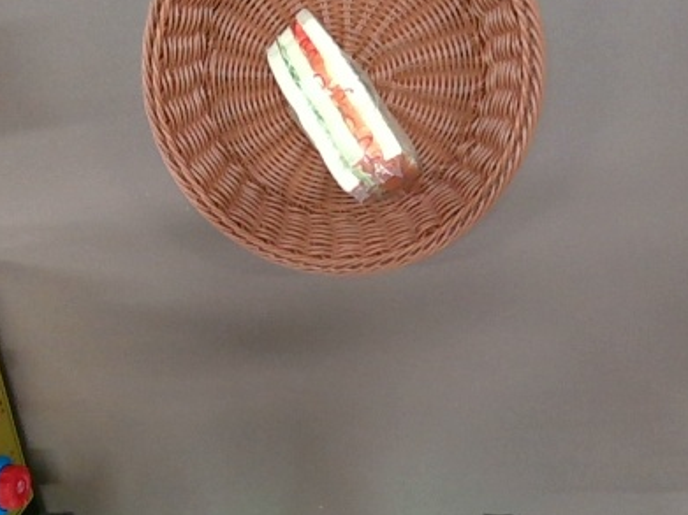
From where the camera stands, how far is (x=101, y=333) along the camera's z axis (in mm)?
641

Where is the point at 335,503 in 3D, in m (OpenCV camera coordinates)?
(-0.009, 0.255, 0.688)

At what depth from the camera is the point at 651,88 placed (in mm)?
551

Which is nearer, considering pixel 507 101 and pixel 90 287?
pixel 507 101

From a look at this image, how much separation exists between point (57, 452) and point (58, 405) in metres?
0.058

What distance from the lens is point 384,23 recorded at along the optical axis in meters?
0.530

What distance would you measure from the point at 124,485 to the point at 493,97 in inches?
20.63

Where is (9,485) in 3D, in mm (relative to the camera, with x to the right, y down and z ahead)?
(-322, 220, 635)

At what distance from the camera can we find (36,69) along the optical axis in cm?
56.9

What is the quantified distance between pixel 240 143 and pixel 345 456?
32.1 cm

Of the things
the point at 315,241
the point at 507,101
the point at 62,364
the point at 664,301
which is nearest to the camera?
the point at 507,101

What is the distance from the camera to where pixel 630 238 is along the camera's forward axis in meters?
0.588

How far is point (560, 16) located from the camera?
1.766 ft

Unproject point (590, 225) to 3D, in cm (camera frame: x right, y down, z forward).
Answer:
(21.0, -2.6, 58.7)

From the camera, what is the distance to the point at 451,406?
2.122 ft

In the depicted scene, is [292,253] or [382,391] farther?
[382,391]

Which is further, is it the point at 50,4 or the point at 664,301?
the point at 664,301

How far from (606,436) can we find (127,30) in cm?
56.2

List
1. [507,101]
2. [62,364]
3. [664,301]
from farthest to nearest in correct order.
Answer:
[62,364], [664,301], [507,101]

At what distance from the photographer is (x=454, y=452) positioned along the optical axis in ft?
2.172

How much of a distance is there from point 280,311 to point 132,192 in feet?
0.548

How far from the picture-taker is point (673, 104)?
0.554m

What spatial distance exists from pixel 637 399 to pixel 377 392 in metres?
0.245
